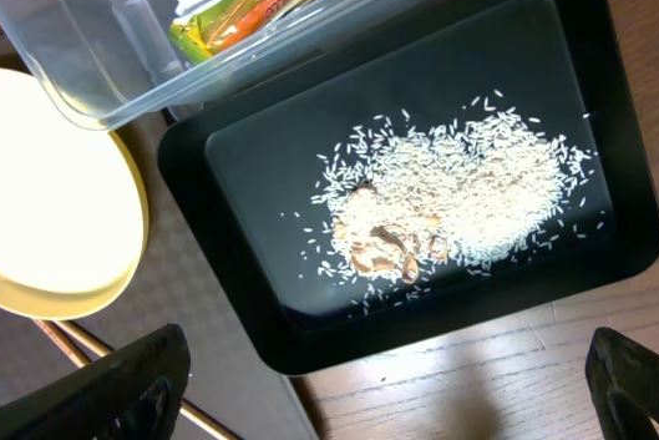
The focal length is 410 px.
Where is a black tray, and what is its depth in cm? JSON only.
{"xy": [517, 43], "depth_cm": 24.5}
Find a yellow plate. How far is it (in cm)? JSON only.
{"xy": [66, 191], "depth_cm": 30.2}
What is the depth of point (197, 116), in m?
0.26
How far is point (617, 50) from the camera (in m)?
0.21
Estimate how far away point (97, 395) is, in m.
0.07
